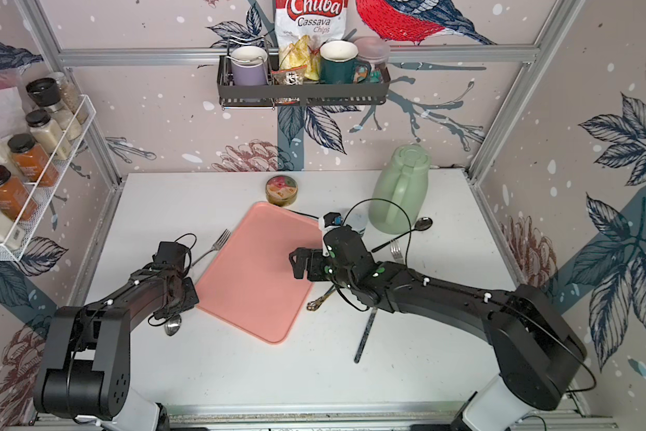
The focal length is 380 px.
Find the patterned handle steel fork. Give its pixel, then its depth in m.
(361, 344), 0.874 m
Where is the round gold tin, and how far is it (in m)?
(282, 190), 1.152 m
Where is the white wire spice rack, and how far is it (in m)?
(90, 107), 0.935 m
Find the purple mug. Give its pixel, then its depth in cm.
(249, 65), 82.1 cm
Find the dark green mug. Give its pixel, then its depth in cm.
(340, 62), 80.9 cm
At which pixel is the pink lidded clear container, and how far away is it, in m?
(377, 55), 0.851 m
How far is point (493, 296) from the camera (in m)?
0.510
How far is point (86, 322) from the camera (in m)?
0.501
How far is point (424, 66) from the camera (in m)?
1.025
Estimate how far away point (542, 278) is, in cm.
98.0
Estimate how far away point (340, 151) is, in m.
1.247
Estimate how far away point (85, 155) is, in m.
1.114
